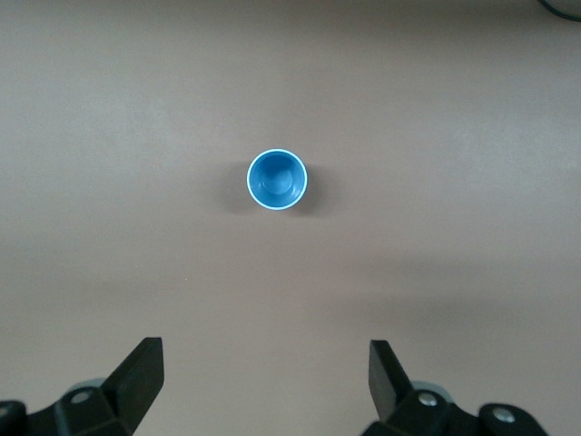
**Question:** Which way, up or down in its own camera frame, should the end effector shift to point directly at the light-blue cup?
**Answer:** Up.

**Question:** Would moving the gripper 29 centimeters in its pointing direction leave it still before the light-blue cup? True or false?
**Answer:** True.

